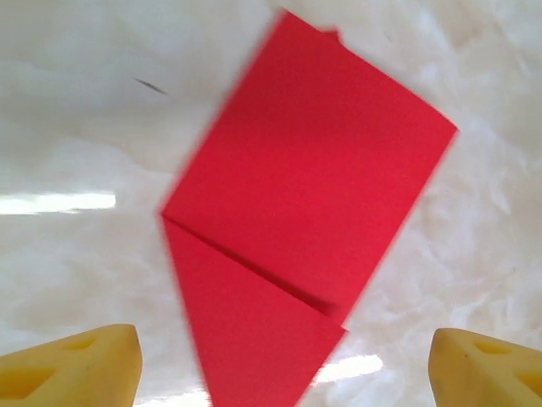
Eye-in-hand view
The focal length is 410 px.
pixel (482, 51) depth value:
19.8 centimeters
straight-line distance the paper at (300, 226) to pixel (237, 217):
2.9 centimeters
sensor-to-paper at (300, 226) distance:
18.0 centimeters
